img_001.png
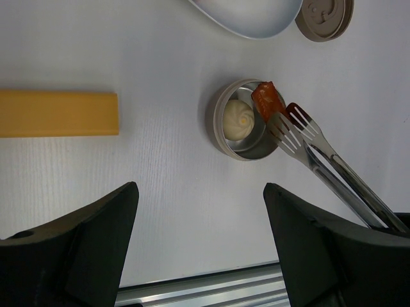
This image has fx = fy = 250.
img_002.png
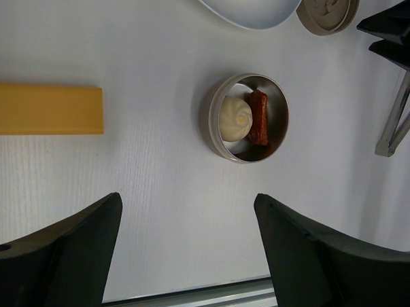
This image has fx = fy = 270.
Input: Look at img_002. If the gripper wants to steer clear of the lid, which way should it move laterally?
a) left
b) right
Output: a
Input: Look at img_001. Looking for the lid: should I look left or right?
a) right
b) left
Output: a
